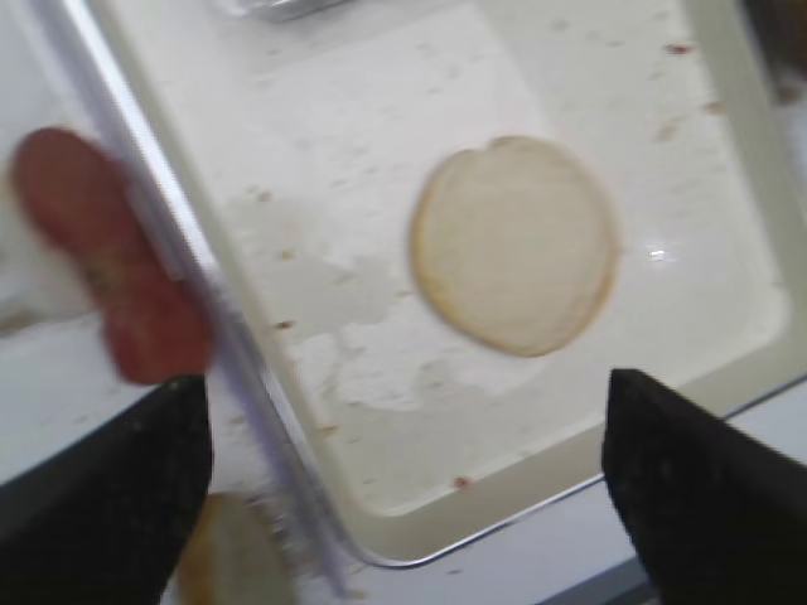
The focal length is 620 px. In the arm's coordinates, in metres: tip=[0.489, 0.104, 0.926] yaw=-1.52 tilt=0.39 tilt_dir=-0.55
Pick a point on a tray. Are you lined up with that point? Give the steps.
Tray: pixel (706, 367)
Going straight down, the gripper lands at: (327, 322)
Gap right in the picture ≈ 0.180 m
Gap up in the picture ≈ -0.026 m
Picture right, in the arm's axes = (cos(yaw), sin(yaw)) = (cos(-1.52), sin(-1.52)) = (0.051, -0.999)
Picture up, in the arm's axes = (-sin(yaw), cos(yaw)) = (0.999, 0.051)
Move = gap right × picture right + gap up × picture up = 0.180 × (0.051, -0.999) + (-0.026) × (0.999, 0.051) = (-0.017, -0.181) m
Goal = tip + move = (0.489, 0.104) + (-0.017, -0.181) = (0.472, -0.077) m
Length of the move = √((-0.017)² + (-0.181)²) = 0.182 m
Lined up (within 0.02 m)? 0.182 ≥ 0.02, so no
